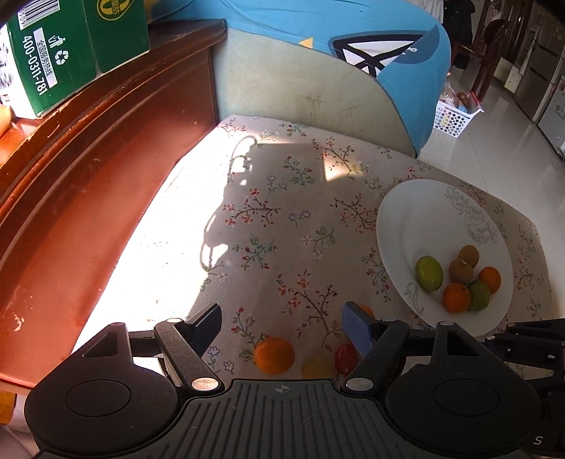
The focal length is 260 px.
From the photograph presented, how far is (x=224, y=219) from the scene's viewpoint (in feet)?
0.908

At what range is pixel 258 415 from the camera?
48 millimetres

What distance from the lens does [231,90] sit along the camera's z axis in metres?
0.346

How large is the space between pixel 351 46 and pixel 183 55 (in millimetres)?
194

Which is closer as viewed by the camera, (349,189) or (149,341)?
(149,341)

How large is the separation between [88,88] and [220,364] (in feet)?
0.804

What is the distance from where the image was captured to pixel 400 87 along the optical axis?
26.5 cm

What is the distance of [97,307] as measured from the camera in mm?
213

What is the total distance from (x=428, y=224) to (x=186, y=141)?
326 millimetres

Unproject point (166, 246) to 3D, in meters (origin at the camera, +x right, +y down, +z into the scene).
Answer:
(-0.122, 0.003, 0.257)

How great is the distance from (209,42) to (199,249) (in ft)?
0.828

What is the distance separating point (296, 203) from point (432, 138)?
1081 mm

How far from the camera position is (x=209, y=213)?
0.280 meters

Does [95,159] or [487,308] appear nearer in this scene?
[95,159]

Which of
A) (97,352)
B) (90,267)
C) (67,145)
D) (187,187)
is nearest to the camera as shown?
(97,352)

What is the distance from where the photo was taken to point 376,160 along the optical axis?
33.0 centimetres

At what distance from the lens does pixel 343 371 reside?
7.53 inches

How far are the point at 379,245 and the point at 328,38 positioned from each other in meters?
0.254

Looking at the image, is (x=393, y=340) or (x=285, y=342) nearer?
(x=393, y=340)

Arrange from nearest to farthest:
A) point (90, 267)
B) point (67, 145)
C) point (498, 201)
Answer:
1. point (67, 145)
2. point (90, 267)
3. point (498, 201)

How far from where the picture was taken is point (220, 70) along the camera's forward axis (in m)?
0.320

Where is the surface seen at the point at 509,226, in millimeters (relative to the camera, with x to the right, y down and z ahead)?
(353, -27, 298)

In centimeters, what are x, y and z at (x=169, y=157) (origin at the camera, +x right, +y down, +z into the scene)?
(-14.2, -10.8, 29.5)
